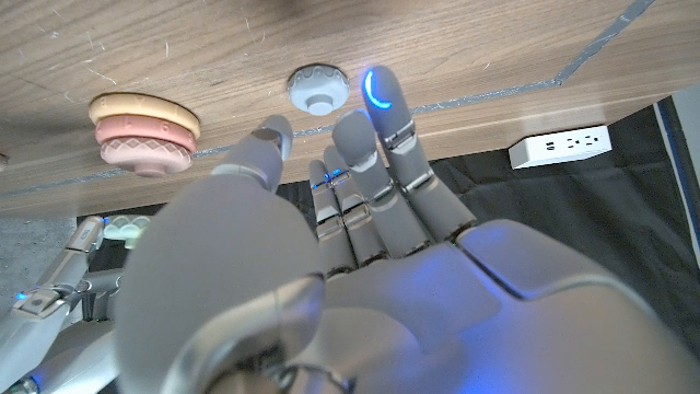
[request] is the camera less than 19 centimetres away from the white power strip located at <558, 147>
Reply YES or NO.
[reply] NO
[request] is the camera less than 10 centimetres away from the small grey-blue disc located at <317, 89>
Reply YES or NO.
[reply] NO
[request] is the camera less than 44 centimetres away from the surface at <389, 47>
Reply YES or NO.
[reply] YES
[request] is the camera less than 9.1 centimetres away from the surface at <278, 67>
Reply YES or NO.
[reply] NO
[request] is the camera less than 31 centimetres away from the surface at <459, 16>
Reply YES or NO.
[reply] YES
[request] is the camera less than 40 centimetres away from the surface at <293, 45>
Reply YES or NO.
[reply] YES
